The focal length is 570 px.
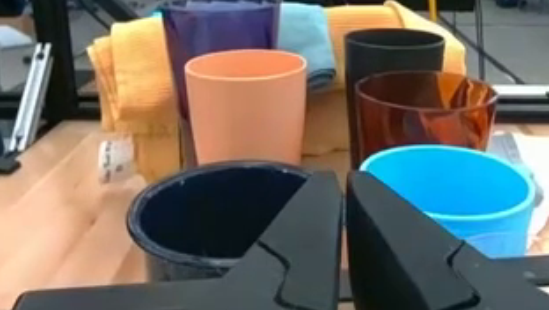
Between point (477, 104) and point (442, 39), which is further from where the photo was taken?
point (442, 39)

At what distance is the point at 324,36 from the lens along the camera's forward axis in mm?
497

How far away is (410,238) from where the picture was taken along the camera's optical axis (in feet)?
0.26

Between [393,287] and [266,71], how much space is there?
325 millimetres

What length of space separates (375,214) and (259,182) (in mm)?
237

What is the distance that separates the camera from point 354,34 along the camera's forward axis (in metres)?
0.46

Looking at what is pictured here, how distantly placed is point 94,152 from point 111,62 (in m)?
0.22

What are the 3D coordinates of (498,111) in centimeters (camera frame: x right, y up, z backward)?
(30.5, 5.9, -76.5)

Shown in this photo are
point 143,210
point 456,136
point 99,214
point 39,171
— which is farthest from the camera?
point 39,171

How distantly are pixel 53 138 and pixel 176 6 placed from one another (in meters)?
0.38

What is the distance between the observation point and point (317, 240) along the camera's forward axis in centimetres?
7.8

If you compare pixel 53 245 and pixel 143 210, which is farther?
pixel 53 245

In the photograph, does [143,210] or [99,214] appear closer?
[143,210]

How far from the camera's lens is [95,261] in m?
0.48

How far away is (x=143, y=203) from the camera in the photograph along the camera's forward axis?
0.926 feet

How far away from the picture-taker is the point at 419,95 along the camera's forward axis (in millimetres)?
408

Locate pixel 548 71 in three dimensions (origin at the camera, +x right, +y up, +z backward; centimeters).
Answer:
(216.0, 65.8, -439.0)

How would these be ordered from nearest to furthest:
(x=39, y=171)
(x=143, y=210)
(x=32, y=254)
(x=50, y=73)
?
(x=143, y=210)
(x=32, y=254)
(x=39, y=171)
(x=50, y=73)

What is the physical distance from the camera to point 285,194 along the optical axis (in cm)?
32.3

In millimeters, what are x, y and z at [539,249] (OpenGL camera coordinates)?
(221, -78, -479)

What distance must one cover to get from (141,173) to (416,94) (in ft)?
1.01

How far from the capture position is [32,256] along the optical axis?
0.49 meters

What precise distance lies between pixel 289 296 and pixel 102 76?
1.556ft
